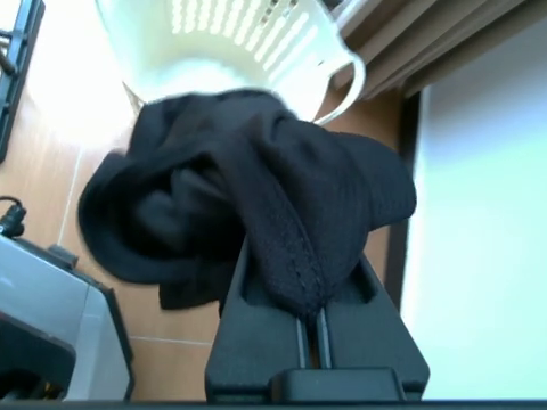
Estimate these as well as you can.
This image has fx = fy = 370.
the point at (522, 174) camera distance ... 90 cm
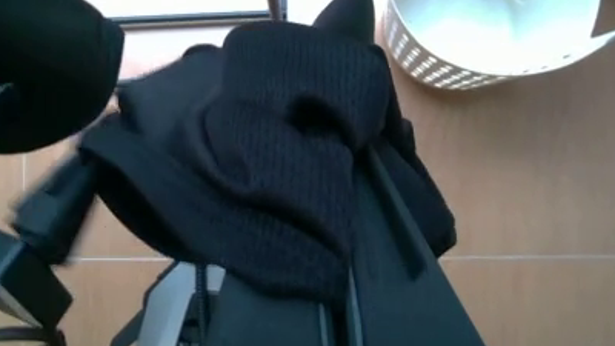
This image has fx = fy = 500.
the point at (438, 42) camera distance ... 123 cm
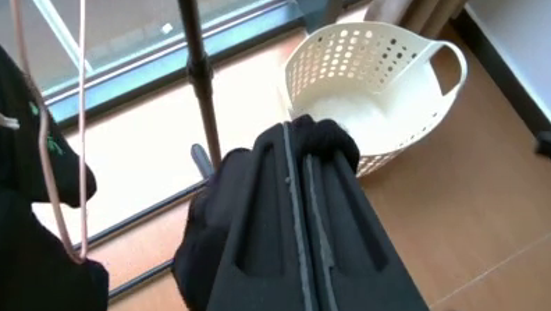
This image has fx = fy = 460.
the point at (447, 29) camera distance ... 160 cm
